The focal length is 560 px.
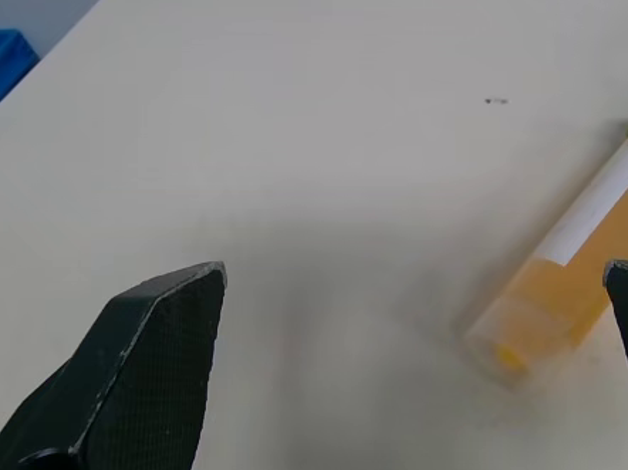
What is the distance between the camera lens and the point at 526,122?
0.232 metres

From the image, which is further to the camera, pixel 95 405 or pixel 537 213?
pixel 537 213

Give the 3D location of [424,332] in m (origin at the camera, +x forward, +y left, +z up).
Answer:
(0.183, -0.036, -0.032)

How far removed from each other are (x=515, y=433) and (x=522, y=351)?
0.022 meters

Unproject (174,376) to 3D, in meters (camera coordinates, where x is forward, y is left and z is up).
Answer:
(0.080, 0.019, -0.020)

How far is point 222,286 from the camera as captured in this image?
0.104m

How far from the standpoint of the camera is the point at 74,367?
2.65 inches

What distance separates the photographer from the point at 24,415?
2.49 inches

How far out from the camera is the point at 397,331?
18.6cm

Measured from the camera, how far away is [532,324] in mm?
158

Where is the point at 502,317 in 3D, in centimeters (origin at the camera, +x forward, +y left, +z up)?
(16.4, -5.6, -2.5)

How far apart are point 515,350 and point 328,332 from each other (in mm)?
63

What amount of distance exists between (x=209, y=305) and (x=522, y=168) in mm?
161

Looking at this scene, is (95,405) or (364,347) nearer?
(95,405)

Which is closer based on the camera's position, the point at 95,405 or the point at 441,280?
the point at 95,405

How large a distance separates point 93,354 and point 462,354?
0.429 ft

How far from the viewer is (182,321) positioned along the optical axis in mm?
85

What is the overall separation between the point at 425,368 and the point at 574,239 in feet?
0.201

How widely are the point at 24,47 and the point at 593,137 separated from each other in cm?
99.7

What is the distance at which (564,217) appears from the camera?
178 millimetres

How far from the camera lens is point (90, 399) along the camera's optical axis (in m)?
0.063
